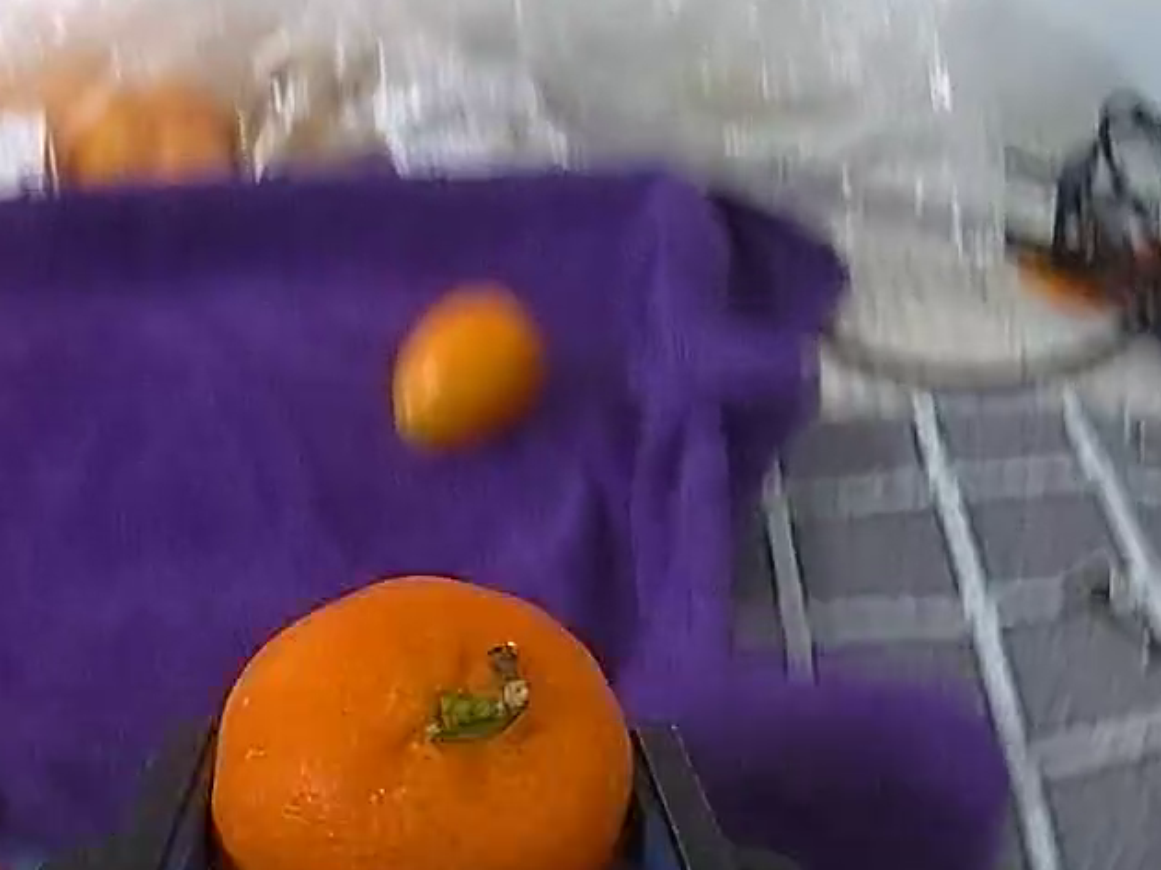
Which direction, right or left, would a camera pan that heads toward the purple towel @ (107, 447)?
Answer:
left
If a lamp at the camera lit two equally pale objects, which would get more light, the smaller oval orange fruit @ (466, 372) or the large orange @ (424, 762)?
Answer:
the large orange
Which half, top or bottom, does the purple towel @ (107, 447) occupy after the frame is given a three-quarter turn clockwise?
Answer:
bottom
